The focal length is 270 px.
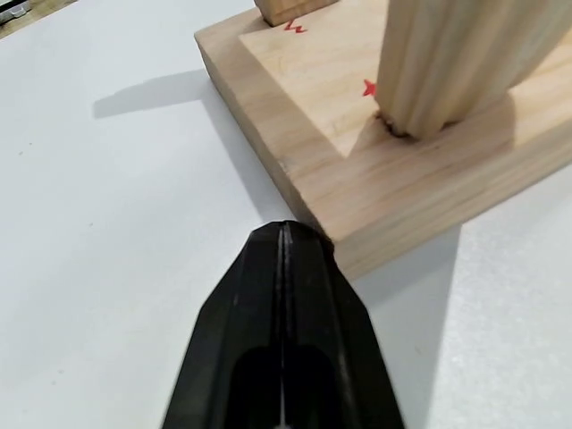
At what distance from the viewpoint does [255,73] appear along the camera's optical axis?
12.1 centimetres

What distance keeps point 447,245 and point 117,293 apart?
0.388ft

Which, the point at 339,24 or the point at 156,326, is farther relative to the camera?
the point at 339,24

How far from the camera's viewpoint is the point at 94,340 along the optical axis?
0.307ft

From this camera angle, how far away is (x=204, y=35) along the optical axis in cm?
14.9

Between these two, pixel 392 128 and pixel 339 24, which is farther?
pixel 339 24

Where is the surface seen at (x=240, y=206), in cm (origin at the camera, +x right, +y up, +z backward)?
(-1.9, 0.7, -11.3)

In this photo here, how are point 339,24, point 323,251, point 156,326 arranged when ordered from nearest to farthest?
point 323,251 < point 156,326 < point 339,24

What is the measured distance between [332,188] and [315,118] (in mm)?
33

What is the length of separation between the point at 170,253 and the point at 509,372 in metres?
0.12

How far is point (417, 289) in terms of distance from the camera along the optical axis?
0.09 m

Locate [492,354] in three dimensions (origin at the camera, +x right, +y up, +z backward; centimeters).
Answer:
(5.8, -3.7, -7.6)

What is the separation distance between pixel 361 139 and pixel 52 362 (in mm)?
127

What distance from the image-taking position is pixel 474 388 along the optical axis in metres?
0.07

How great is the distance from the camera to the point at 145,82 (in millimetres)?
174

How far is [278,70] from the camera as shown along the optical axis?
0.388ft

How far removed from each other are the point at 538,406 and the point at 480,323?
22mm

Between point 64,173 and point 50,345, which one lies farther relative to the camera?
point 64,173

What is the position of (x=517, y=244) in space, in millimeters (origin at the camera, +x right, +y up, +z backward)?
(75, -7, -87)

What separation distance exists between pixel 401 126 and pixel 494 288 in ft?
0.19

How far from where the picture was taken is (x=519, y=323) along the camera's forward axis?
0.258 feet

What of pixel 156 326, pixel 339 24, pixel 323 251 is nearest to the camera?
pixel 323 251

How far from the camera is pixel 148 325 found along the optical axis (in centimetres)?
9.4
